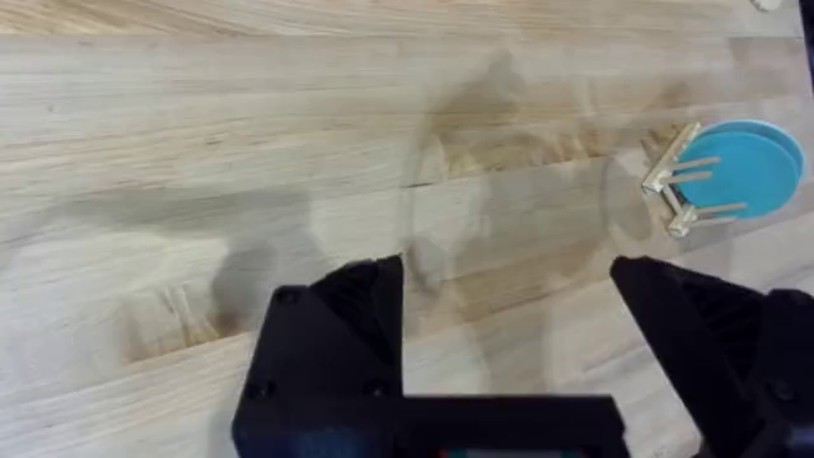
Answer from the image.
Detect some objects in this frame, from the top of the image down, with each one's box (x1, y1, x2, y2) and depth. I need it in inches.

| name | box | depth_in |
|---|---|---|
| blue plate | [700, 120, 804, 177] | 19.1 |
| blue plate | [677, 131, 801, 218] | 19.6 |

